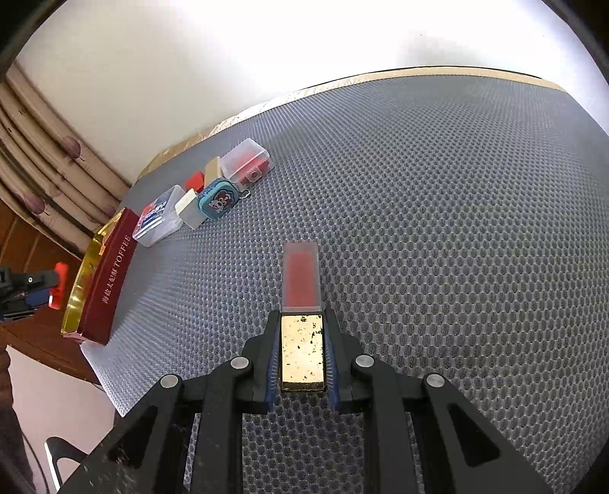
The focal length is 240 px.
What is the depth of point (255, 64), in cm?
37.3
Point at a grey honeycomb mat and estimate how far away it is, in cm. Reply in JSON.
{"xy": [438, 247], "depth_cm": 13.7}
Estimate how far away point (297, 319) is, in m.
0.110
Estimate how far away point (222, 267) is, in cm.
21.2
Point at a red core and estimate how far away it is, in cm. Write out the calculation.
Pixel: (302, 277)
Edge pixels: (286, 278), (315, 278)
Apparent size = 315 − 286 = 29 px
Real size ≈ 1.6 cm
Distance from the camera = focal length × real size / apparent size = 240 × 1.6 / 29 = 13.2 cm
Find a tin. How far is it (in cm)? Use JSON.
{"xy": [110, 274], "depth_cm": 28.1}
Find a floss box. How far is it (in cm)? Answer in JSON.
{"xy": [158, 222], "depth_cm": 28.6}
